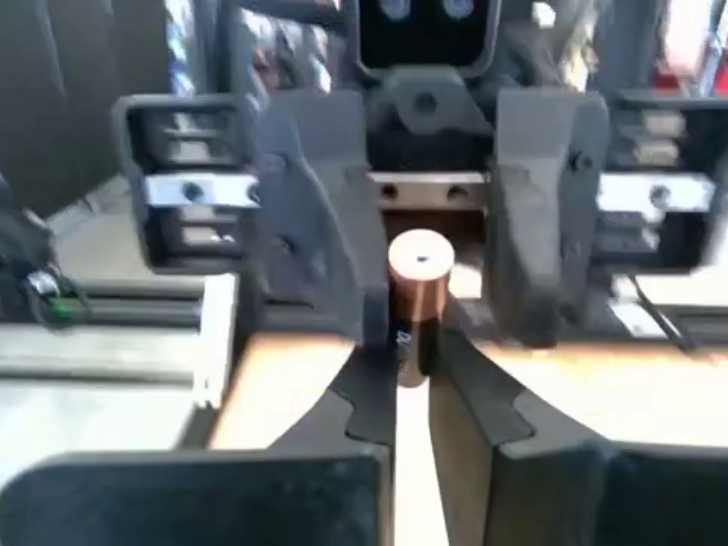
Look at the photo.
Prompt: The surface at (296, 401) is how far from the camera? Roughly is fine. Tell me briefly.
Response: Roughly 45 cm.

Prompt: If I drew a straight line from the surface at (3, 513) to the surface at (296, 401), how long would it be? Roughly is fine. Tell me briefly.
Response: It's about 42 cm.

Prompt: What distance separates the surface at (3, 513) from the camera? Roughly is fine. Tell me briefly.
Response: About 4 cm.

